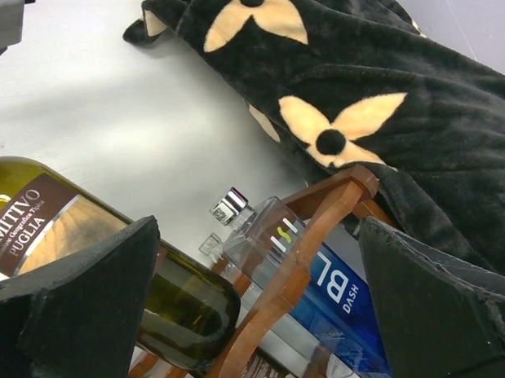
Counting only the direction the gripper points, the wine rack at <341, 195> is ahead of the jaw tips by 3.9 in.
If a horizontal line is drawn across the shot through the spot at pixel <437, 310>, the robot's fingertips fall above it.
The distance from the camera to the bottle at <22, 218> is 8.8 in.
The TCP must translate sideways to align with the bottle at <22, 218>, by 6.0 in left.
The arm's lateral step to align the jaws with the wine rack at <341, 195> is 2.7 in right.
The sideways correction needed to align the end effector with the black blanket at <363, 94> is 4.3 in right.
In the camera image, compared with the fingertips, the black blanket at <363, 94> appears higher.
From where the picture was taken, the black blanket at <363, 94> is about 14.5 in away.
